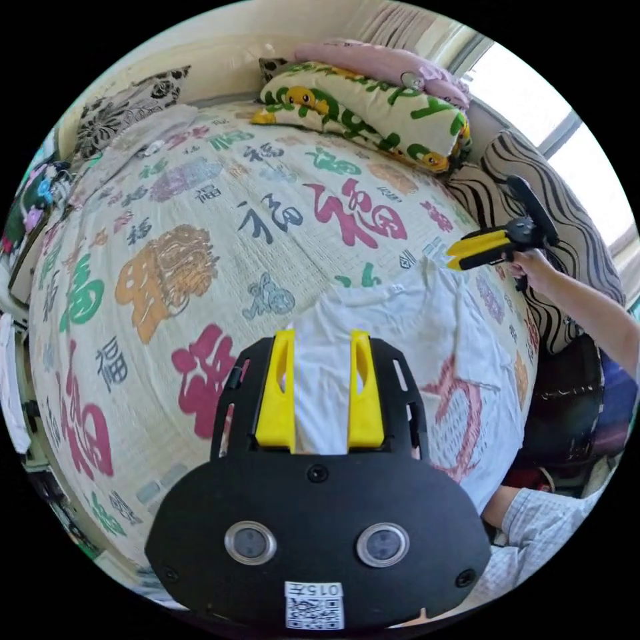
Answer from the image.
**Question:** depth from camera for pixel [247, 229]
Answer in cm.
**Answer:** roughly 26.1 cm

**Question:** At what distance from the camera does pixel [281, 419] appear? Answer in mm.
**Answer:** roughly 67 mm

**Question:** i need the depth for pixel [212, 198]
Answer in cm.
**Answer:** roughly 26.6 cm

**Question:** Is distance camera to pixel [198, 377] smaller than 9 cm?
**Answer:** no

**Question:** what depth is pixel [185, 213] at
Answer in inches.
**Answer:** roughly 9.7 in

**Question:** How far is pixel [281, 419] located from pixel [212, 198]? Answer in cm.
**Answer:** roughly 39.2 cm

